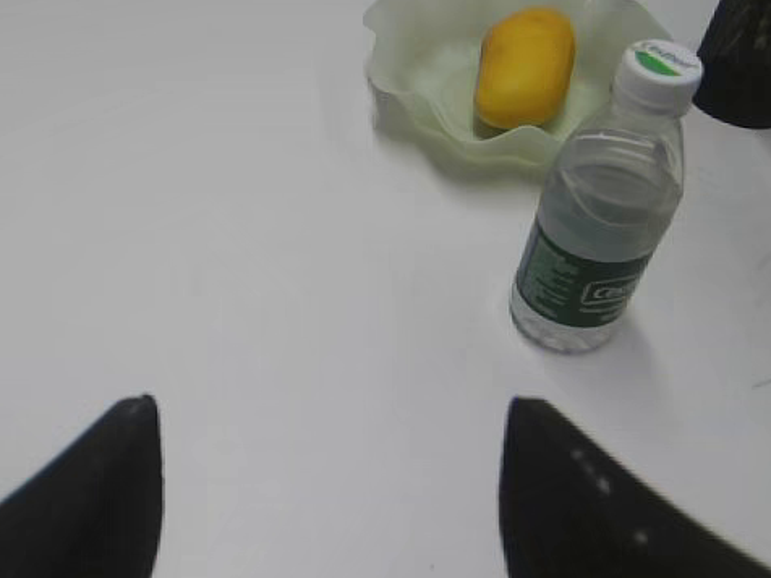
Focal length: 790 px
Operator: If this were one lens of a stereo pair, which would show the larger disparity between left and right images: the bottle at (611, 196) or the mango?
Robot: The bottle
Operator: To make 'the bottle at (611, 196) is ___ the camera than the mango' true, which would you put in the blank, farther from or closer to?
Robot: Closer to
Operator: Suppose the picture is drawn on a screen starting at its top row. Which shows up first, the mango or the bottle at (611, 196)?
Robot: The mango
